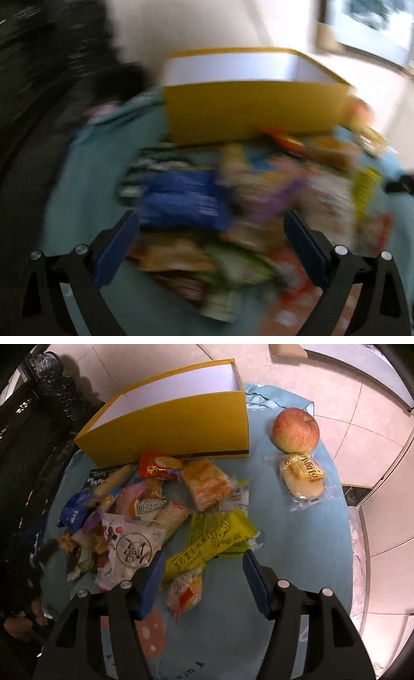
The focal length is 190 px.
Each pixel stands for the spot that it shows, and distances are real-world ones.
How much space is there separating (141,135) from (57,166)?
0.177 metres

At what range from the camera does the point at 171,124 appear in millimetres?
265

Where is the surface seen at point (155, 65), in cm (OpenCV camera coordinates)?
(-14.4, -28.2, 44.4)

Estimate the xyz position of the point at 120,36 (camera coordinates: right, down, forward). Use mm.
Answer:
(-231, -344, 361)

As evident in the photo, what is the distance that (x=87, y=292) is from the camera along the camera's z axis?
4.3cm

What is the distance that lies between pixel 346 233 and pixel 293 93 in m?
0.202

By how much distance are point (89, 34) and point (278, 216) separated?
1.639 feet

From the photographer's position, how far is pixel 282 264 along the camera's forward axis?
0.160m

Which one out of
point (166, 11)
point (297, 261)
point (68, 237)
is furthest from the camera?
point (166, 11)

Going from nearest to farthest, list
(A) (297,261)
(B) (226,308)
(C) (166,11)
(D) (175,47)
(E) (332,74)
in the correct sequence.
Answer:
(B) (226,308), (A) (297,261), (E) (332,74), (C) (166,11), (D) (175,47)

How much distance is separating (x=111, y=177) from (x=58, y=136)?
0.141m

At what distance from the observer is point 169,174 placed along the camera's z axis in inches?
8.02

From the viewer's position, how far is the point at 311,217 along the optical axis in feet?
0.525

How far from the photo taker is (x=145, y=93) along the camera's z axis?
401 millimetres

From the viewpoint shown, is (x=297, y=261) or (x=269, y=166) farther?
(x=269, y=166)

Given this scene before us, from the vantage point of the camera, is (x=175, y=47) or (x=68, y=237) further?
(x=175, y=47)

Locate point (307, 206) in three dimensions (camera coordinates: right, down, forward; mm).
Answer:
(102, 40, 167)

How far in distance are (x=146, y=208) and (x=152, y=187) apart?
2.7 centimetres

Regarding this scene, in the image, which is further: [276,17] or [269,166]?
[276,17]

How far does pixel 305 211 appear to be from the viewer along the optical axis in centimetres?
16.6

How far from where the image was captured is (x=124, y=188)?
26.8 centimetres

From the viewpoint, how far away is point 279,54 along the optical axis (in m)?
0.383

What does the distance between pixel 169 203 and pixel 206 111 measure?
142 millimetres
